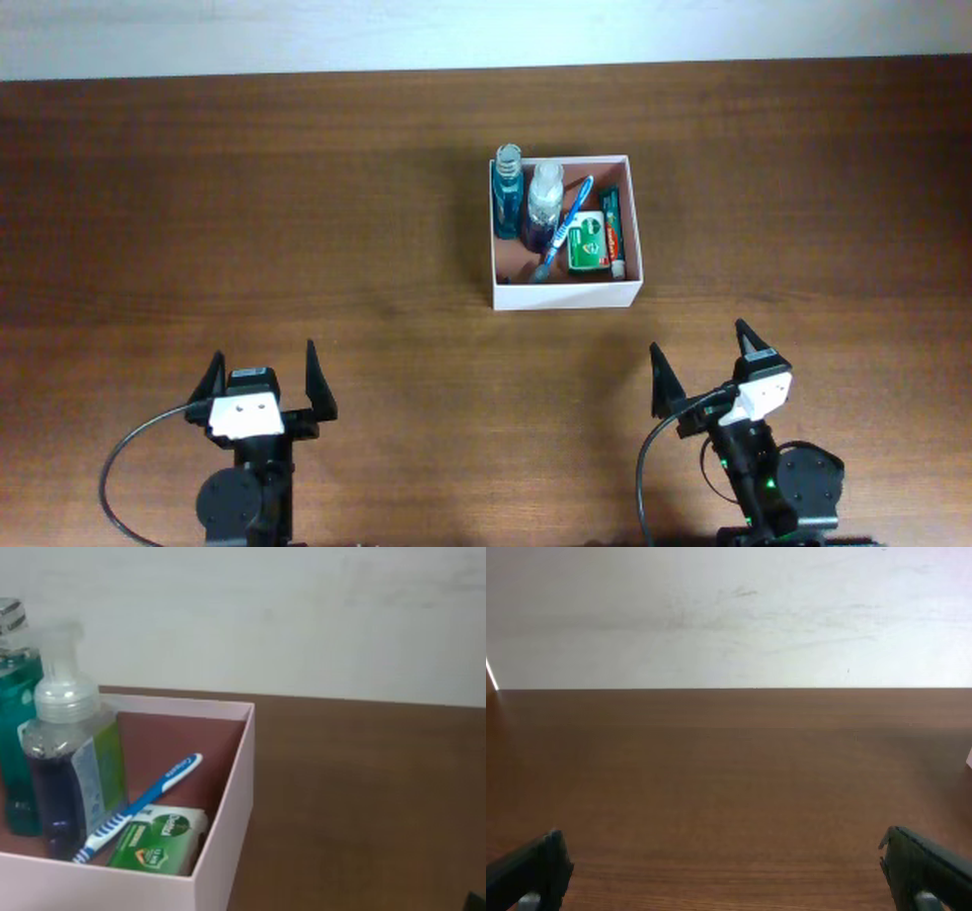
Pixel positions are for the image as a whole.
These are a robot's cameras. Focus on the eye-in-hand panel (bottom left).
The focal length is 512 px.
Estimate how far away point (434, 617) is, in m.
0.555
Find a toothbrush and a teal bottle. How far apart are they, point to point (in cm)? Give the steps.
Toothbrush: pixel (147, 799), depth ≈ 38.7 cm
Teal bottle: pixel (10, 733), depth ≈ 36.2 cm
Difference in the image plane ≈ 10.7 cm
Depth difference = 38.7 - 36.2 = 2.5 cm
Straight-line distance = √(difference in the image plane² + depth difference²) = √(10.7² + 2.5²) = 11.0 cm
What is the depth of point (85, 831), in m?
0.362
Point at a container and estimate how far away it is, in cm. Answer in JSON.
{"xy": [52, 907], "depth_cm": 25.6}
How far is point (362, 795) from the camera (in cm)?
43.2
